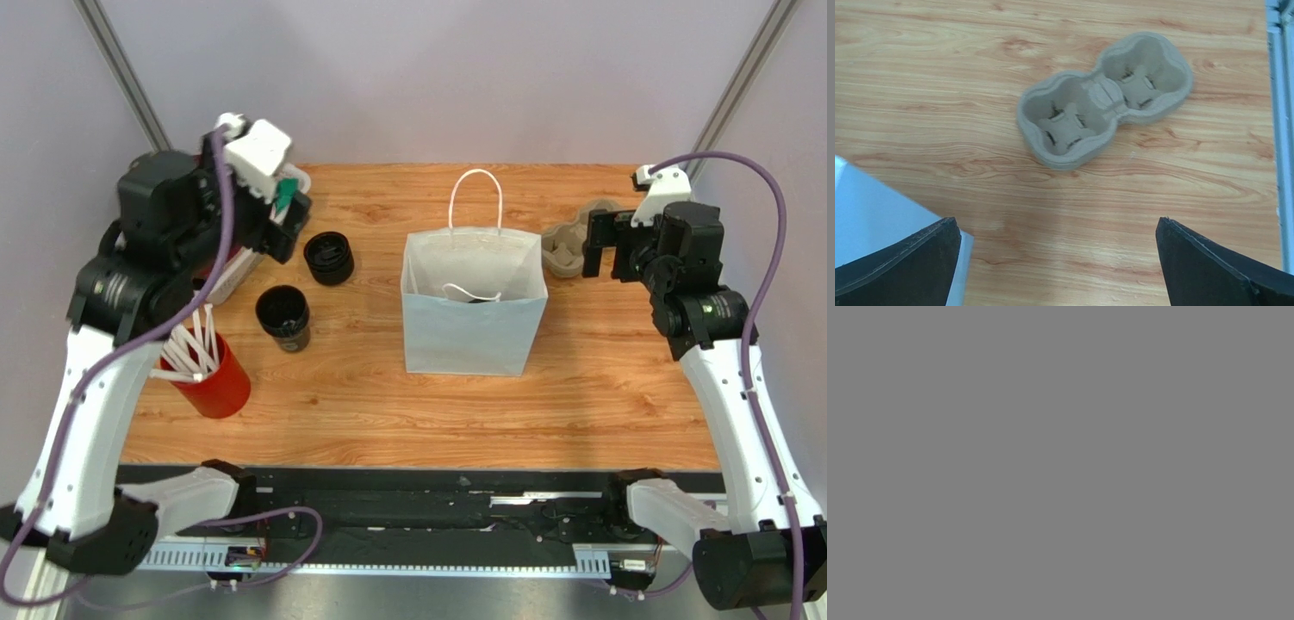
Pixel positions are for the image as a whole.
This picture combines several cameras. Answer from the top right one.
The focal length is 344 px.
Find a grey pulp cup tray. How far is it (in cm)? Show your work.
Position in the image: (1105, 109)
Edges: (1026, 143), (1180, 53)
Apparent span = sqrt((1180 - 1026)^2 + (143 - 53)^2) = 178 px
Physical span: about 21.7 cm
Distance from the camera = focal length * physical span / apparent span = 344 * 21.7 / 178 = 41.9 cm
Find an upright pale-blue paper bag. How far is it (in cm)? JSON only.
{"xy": [843, 213], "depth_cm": 18.6}
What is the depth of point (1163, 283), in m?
0.409
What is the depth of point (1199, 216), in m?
0.431
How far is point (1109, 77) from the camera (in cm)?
43.3
